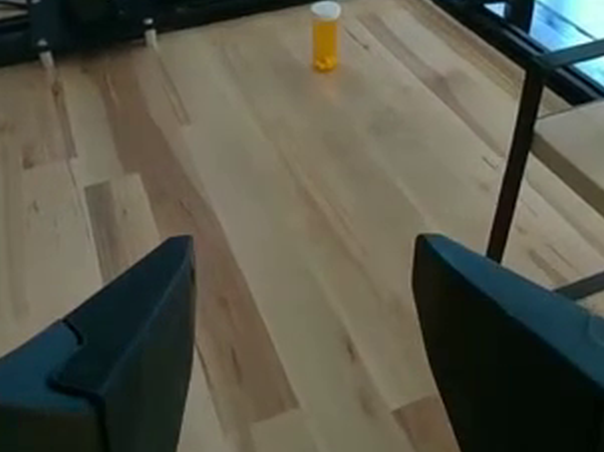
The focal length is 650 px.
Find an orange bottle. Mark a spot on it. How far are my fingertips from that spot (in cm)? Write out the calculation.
Where the fingertips would meet: pixel (317, 260), depth ≈ 10.9 cm
Orange bottle: pixel (327, 10), depth ≈ 57.6 cm
Ahead = object depth − fingertip depth = 57.6 − 10.9 = 46.7 cm
Right of the fingertips ≈ 5.4 cm
Down from the fingertips ≈ -14.3 cm
Distance = √(ahead² + right² + down²) = √(46.7² + 5.4² + (-14.3)²) = 49.1 cm
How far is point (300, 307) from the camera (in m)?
0.390
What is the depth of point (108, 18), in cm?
65.0
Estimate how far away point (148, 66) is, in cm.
62.6
